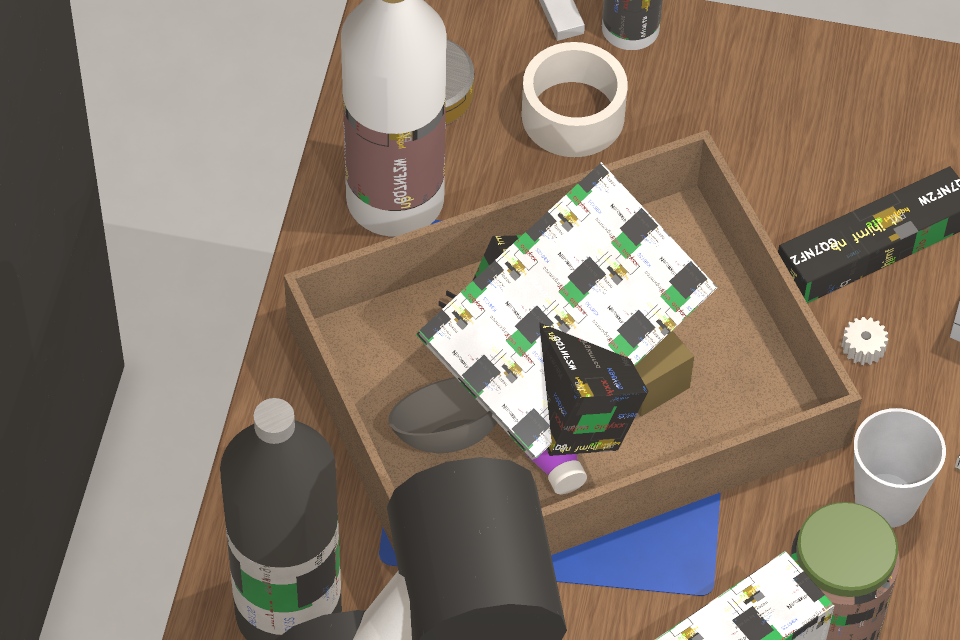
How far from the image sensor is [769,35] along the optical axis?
113.76 inches

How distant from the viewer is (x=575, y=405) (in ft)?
8.264

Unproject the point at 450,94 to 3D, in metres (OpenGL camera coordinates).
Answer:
(-0.027, 0.204, -2.803)

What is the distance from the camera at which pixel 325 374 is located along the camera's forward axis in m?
2.617

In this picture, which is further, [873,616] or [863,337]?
[863,337]

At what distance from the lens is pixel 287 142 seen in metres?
3.903

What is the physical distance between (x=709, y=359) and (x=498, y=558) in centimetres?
58.0

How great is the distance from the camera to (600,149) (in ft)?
9.224

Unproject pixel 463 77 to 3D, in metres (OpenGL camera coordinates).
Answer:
(-0.015, 0.220, -2.813)

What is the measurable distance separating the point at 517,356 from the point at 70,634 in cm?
113.7

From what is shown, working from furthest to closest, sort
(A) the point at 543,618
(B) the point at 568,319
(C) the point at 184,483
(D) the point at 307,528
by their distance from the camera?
(C) the point at 184,483 → (B) the point at 568,319 → (D) the point at 307,528 → (A) the point at 543,618

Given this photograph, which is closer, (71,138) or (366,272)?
(366,272)

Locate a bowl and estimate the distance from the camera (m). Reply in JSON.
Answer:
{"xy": [441, 418], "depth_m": 2.654}

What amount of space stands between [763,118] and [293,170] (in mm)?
1153

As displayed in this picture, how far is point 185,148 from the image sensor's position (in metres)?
3.896

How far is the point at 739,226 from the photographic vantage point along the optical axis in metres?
2.718

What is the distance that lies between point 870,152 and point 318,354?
561 millimetres

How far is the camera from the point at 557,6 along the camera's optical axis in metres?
2.885

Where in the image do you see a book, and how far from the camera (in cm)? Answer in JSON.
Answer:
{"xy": [568, 288], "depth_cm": 256.7}
